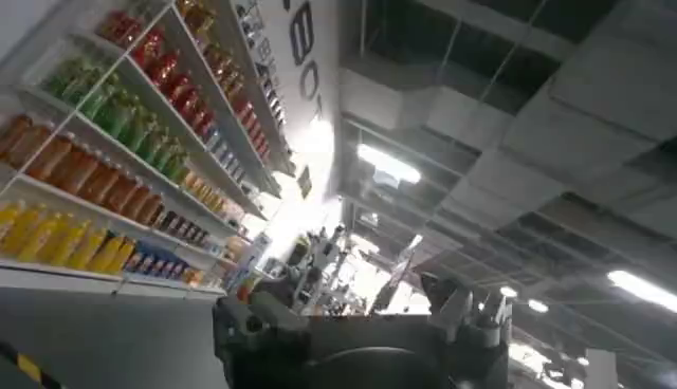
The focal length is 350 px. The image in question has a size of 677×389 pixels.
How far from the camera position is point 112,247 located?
6.661 feet

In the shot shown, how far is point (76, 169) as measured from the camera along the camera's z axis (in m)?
1.584

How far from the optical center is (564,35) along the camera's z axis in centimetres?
299.3

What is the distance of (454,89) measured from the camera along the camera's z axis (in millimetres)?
4599

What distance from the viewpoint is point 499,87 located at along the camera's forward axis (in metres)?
4.487

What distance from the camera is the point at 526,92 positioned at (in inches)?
172.69

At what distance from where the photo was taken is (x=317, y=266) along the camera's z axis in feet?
19.011
